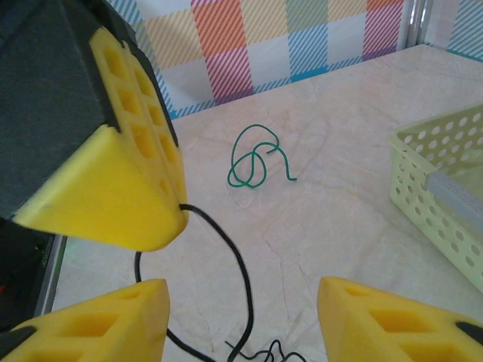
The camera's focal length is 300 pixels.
Question: Side offset from my fingertips to the lime basket seen at (436, 182)? Answer in a sentence.
Answer: With respect to the gripper tips, the lateral displacement of the lime basket seen at (436, 182) is 15 cm to the right.

Question: What is the depth gap between the gripper fingertips and the lime basket seen at (436, 182), along the approach direction only? Answer in a sentence.
Answer: Measured along the approach axis, the fingertips are short of the lime basket seen at (436, 182) by 13 cm.

